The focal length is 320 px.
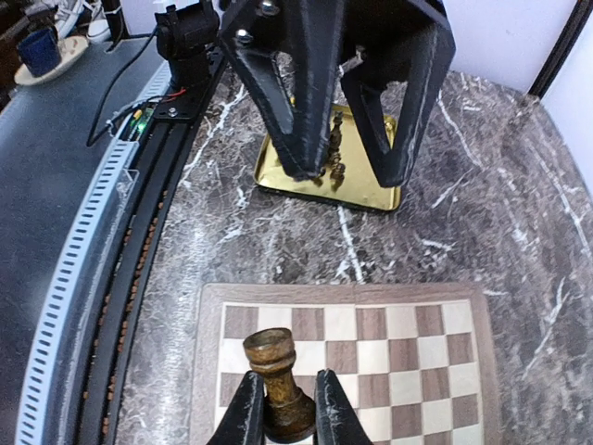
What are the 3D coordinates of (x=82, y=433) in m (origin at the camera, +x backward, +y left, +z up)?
(-0.222, 0.205, -0.208)

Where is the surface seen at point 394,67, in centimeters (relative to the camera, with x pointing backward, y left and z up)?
(-13.7, -5.2, 7.6)

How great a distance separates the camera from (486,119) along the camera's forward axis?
0.481 metres

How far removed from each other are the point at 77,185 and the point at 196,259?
0.214 metres

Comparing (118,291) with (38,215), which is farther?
(38,215)

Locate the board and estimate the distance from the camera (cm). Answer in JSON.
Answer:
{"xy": [408, 352], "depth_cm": 25.8}

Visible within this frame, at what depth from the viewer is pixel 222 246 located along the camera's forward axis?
33.7 centimetres

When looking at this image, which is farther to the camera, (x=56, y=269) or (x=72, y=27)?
(x=72, y=27)

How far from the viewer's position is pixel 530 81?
577mm

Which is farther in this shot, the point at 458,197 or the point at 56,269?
the point at 458,197

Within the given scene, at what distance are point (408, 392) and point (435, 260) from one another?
0.158 m

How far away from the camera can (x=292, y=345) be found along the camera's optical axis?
0.079m

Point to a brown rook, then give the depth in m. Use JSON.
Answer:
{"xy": [273, 356], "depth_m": 0.075}

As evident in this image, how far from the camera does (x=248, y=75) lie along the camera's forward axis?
0.118m

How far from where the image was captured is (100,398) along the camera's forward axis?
24.4cm

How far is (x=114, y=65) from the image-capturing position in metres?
0.521

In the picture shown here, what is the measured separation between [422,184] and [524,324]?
22.4cm

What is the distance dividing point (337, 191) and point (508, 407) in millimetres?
324

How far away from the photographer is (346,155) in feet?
1.338
